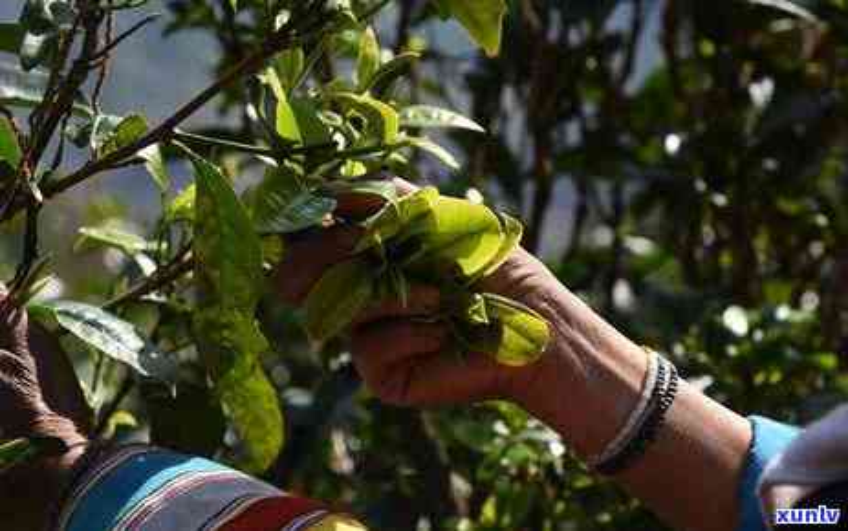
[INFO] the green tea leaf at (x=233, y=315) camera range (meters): 1.191
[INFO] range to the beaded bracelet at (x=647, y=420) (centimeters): 133.4
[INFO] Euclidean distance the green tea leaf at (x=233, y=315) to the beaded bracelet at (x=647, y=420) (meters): 0.248
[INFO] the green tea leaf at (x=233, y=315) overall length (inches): 5.5
